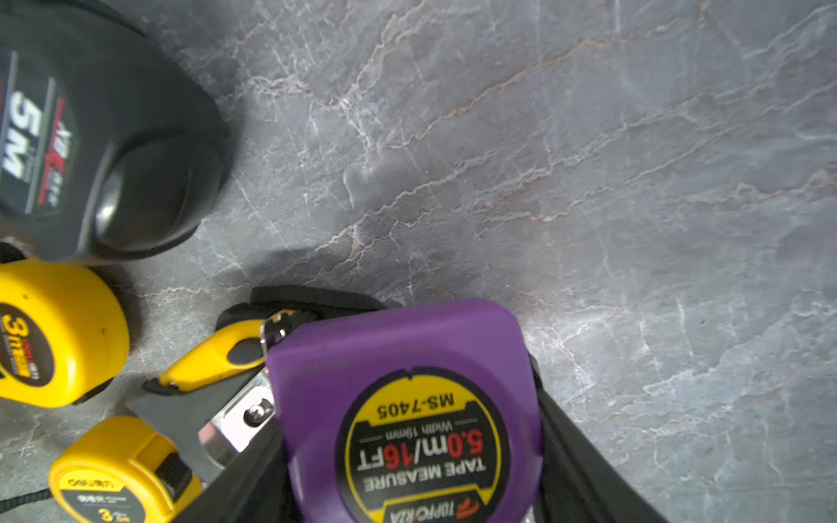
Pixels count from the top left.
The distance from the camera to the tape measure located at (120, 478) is 128 millimeters.
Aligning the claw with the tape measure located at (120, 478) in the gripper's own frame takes 129 millimeters left and 51 millimeters down.
